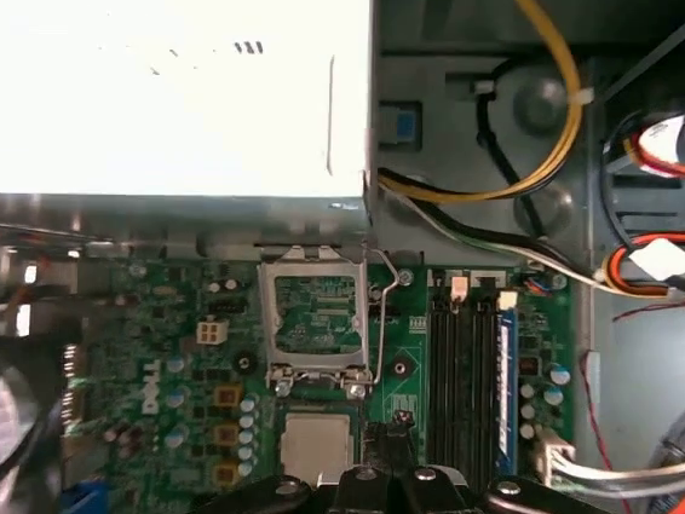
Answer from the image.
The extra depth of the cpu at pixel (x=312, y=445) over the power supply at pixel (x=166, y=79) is 12.8 cm.
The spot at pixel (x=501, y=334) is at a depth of 20.9 cm.
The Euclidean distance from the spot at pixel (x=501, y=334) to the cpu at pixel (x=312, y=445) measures 10.1 cm.
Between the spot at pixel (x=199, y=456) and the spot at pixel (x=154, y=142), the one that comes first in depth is the spot at pixel (x=154, y=142).
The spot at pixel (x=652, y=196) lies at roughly 22.5 cm from the camera.
